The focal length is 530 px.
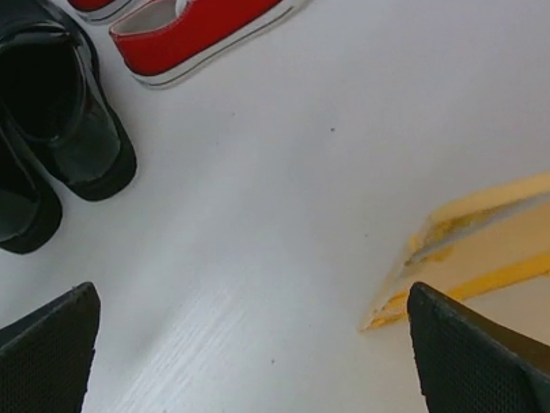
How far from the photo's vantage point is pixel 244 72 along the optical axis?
0.545 meters

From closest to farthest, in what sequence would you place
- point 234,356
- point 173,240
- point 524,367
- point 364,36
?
1. point 524,367
2. point 234,356
3. point 173,240
4. point 364,36

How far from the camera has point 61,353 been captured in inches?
4.63

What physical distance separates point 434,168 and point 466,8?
0.177 m

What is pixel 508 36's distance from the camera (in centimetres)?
52.8

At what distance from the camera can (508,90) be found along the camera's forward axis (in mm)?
510

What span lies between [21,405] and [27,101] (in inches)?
16.93

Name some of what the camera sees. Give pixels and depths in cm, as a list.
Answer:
- black shoes (17, 105): 46.6 cm

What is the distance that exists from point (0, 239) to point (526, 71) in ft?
1.686

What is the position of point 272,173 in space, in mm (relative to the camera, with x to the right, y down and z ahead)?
(-2, -31, 507)

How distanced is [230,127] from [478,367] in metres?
0.446

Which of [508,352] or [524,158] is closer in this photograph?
[508,352]

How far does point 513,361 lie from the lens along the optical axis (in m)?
0.089

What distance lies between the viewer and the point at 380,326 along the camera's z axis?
0.453m

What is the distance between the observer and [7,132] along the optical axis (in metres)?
0.500

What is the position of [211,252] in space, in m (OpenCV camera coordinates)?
(-0.059, 0.043, 0.488)

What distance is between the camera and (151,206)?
1.669 feet

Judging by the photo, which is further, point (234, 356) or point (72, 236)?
point (72, 236)
